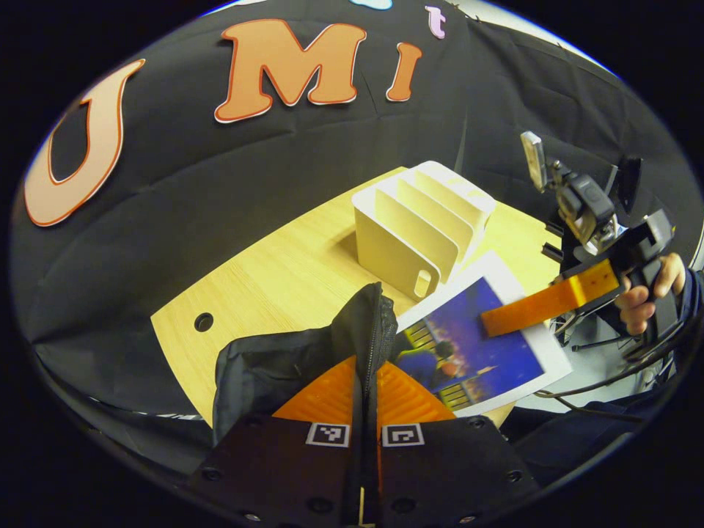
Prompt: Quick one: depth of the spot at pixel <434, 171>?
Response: About 62.5cm

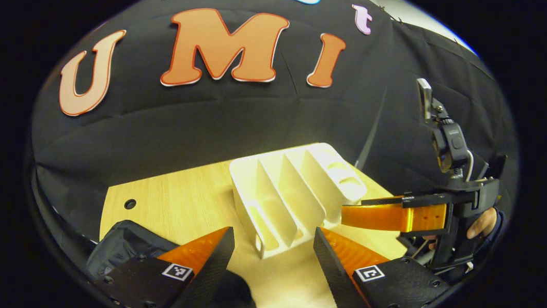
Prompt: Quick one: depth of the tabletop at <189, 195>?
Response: About 54.2cm

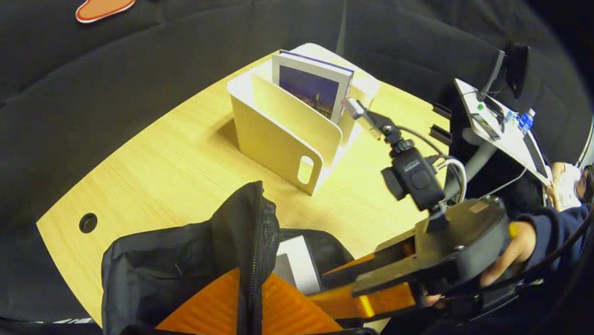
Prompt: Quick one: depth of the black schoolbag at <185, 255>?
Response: About 32.2cm

